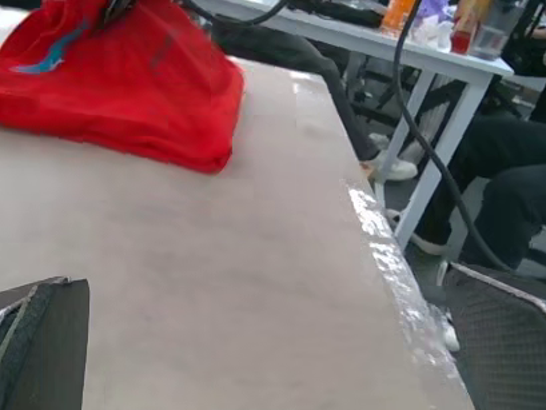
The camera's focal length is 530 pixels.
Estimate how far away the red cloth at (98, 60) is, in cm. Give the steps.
Physical size ≈ 19.8 cm
Edge pixels: (6, 39), (242, 93)
Size in the image = sqrt((242 - 6)^2 + (93 - 39)^2) = 242 px
Distance from the camera = focal length * physical size / size in the image = 530 * 19.8 / 242 = 43.4 cm
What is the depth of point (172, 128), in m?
0.394
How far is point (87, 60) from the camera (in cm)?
43.0
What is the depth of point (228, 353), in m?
0.236
